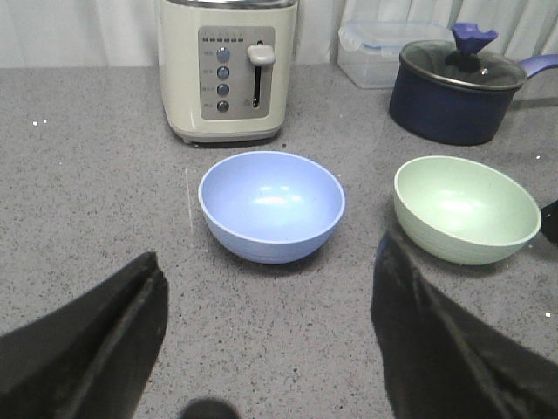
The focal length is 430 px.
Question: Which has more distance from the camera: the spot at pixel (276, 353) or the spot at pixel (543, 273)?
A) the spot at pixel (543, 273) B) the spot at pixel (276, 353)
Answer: A

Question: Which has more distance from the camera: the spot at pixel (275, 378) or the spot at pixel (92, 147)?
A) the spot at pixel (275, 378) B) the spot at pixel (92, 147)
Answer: B

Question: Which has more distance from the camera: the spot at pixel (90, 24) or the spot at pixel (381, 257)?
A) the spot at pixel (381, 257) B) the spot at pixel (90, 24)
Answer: B

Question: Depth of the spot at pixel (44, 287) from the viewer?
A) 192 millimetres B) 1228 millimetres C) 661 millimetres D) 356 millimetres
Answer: D

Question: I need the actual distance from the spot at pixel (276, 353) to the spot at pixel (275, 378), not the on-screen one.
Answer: 19 millimetres

